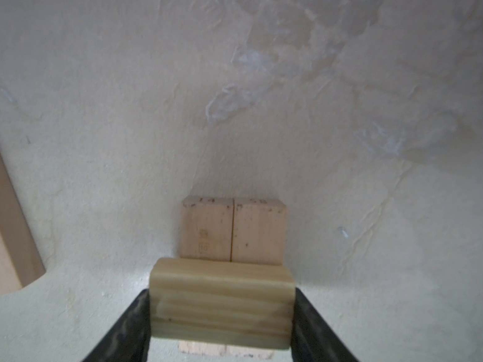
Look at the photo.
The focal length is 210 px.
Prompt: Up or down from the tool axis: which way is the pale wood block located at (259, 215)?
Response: up

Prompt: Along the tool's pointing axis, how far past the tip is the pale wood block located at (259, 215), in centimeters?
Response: 1.9 cm

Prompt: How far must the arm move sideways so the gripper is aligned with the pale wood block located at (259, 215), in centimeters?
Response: 1.9 cm to the right

